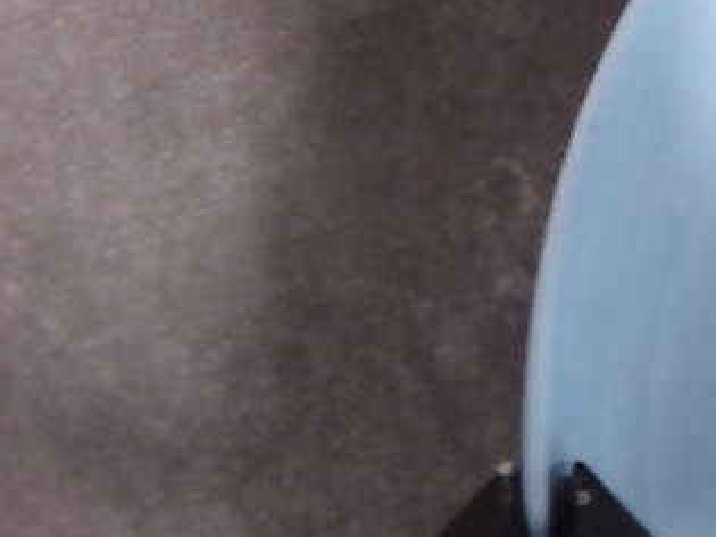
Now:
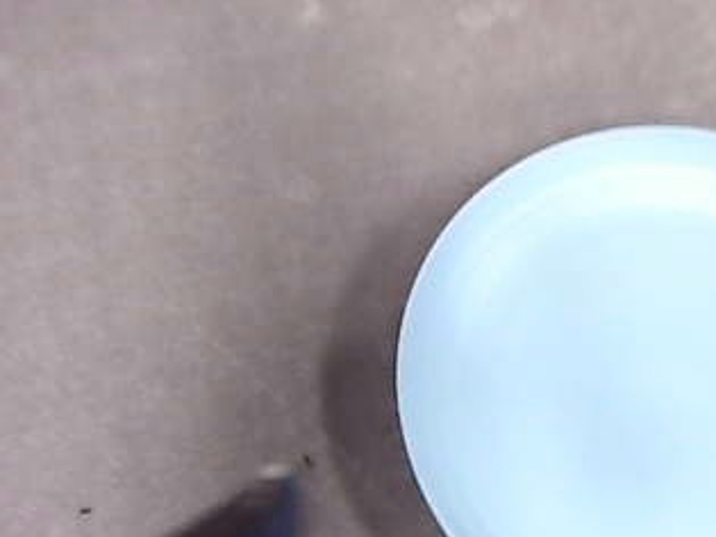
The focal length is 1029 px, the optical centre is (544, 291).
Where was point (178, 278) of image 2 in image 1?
out of view
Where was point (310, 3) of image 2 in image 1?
out of view
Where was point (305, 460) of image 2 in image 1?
out of view
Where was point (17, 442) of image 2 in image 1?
out of view
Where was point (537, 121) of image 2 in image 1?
out of view
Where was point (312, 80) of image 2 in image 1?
out of view
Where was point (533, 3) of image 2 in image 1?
out of view
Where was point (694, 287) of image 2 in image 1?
out of view
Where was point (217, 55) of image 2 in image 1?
out of view
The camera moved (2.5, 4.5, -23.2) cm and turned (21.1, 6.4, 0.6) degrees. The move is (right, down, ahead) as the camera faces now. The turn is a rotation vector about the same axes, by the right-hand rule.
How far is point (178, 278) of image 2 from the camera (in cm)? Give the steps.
Match in image 1: out of view, so can't triangulate
Depth by eye ≈ 38.8 cm
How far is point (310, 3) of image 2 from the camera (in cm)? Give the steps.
Match in image 1: out of view, so can't triangulate
Depth by eye ≈ 45.0 cm
